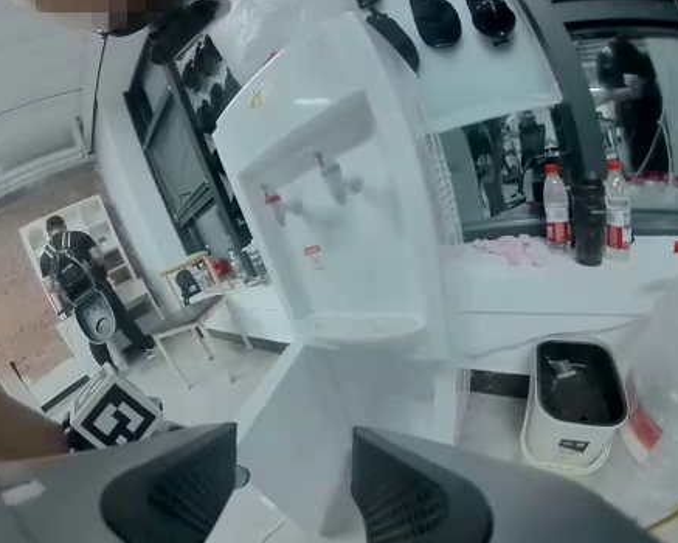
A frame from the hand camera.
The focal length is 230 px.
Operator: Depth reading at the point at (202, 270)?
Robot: I'd estimate 71.6 inches.
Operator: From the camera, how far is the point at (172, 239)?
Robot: Close to 75.6 inches.
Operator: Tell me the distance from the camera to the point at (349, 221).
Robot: Approximately 13.3 inches.
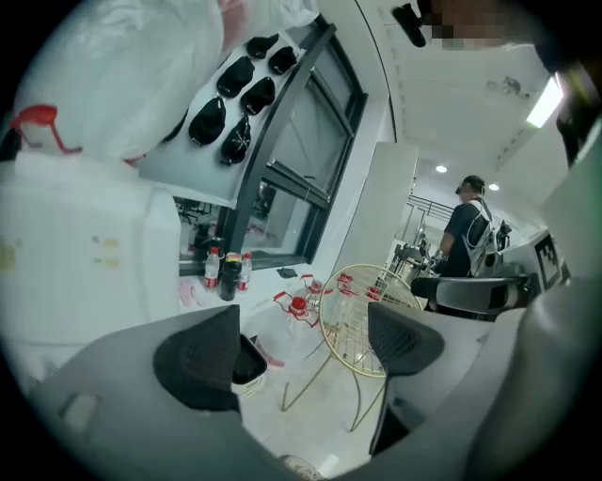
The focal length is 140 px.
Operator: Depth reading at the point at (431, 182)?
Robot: I'd estimate 81.4 inches.
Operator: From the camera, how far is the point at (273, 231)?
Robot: Close to 50.7 inches.
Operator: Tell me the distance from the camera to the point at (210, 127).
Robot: Approximately 18.6 inches.
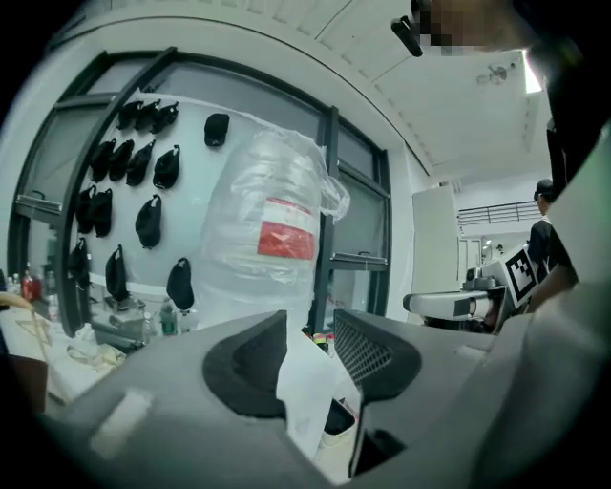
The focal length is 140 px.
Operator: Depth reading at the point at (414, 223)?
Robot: I'd estimate 51.7 inches.
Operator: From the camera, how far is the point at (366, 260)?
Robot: Close to 50.4 inches.
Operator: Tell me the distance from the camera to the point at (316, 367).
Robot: Approximately 9.7 inches.
